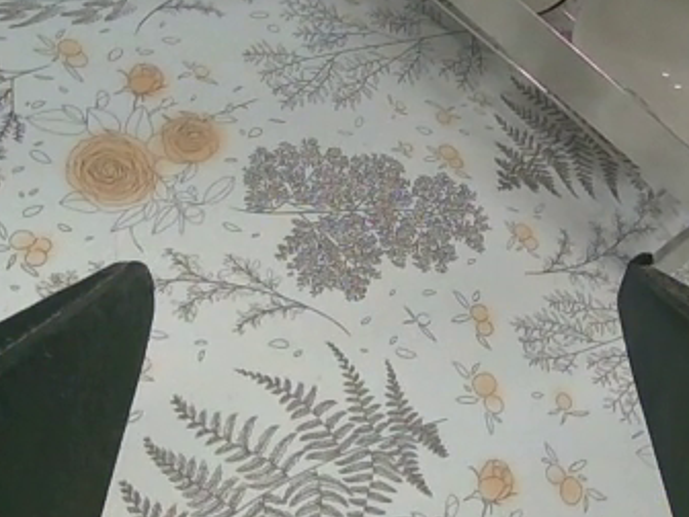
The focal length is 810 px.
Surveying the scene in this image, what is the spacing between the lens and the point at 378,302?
38.3cm

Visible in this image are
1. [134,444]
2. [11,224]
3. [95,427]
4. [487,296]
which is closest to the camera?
[95,427]

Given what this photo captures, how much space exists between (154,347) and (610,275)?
0.811ft

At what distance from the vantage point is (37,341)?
0.11 meters

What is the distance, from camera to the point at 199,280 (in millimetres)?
359

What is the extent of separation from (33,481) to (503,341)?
0.31 metres

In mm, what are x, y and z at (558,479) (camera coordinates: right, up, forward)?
(98, -100, 372)

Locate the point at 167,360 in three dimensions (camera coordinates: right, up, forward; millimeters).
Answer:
(-72, -41, 338)

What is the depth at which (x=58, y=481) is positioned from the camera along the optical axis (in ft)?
0.38

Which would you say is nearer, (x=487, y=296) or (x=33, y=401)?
(x=33, y=401)

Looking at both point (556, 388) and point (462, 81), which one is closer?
point (556, 388)

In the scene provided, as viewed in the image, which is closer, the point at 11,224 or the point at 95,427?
the point at 95,427

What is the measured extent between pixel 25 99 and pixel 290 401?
0.598 ft

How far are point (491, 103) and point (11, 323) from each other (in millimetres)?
394

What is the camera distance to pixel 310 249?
38.4 cm

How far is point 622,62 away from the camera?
0.43m

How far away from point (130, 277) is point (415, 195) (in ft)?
0.95

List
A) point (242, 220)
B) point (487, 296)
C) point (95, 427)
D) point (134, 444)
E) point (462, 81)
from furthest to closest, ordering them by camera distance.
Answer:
point (462, 81) → point (487, 296) → point (242, 220) → point (134, 444) → point (95, 427)

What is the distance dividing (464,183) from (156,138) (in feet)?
0.54

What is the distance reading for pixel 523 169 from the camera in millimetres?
455

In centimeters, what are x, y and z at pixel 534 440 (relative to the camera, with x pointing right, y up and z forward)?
(8.8, -8.4, 37.7)

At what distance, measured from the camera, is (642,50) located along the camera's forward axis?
418mm

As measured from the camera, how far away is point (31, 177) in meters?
0.35
